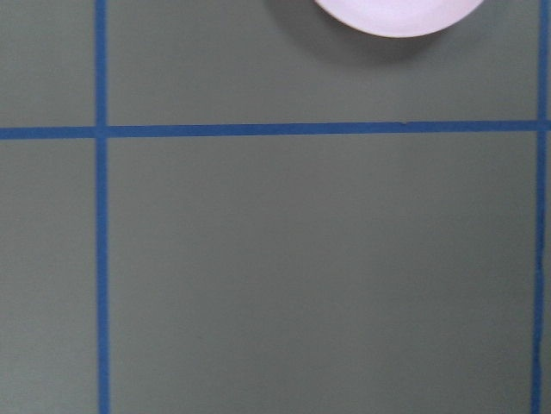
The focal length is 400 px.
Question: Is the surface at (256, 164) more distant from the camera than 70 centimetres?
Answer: no

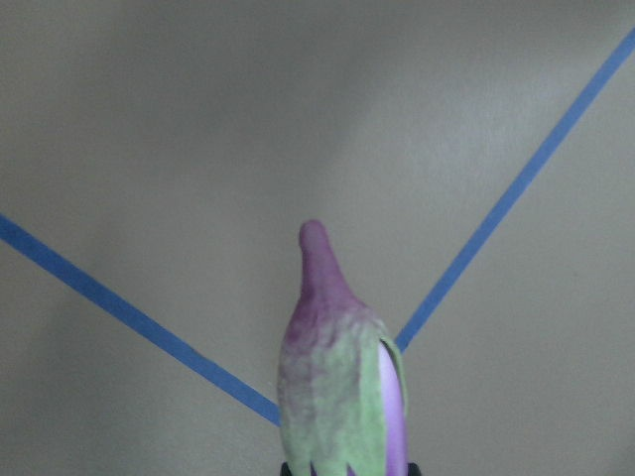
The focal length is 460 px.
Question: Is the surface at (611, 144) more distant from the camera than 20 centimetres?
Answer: yes

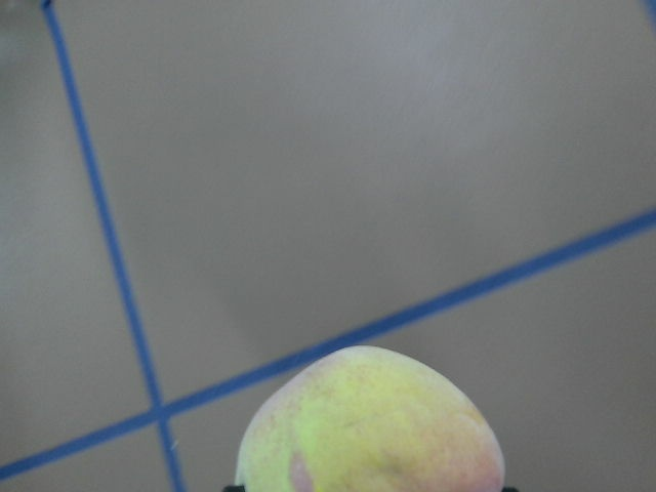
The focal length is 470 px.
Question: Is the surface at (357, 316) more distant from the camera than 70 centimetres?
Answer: no

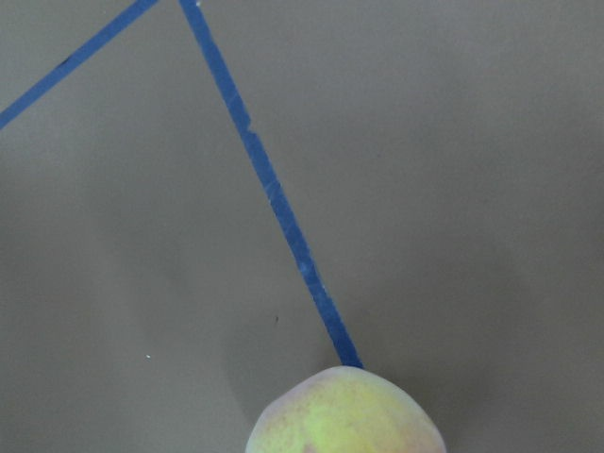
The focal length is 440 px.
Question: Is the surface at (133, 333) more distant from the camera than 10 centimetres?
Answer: yes

